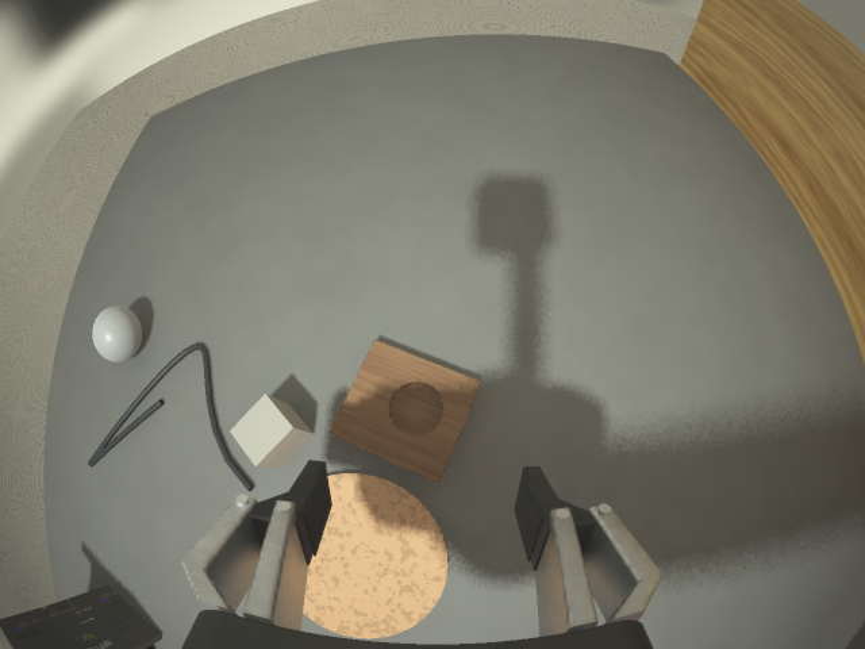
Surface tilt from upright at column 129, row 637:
11 deg
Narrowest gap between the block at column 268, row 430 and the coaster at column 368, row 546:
0.7 inches
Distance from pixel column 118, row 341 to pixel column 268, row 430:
5.8 inches
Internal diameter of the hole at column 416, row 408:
1.2 inches
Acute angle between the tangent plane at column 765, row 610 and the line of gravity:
90 deg
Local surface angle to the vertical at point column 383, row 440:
90 deg
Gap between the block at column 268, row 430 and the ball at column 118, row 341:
4.9 inches
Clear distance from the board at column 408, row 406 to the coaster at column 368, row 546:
0.4 inches
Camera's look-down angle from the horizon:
67 deg
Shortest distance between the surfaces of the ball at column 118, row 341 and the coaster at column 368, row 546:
6.4 inches
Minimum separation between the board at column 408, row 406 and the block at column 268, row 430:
0.5 inches
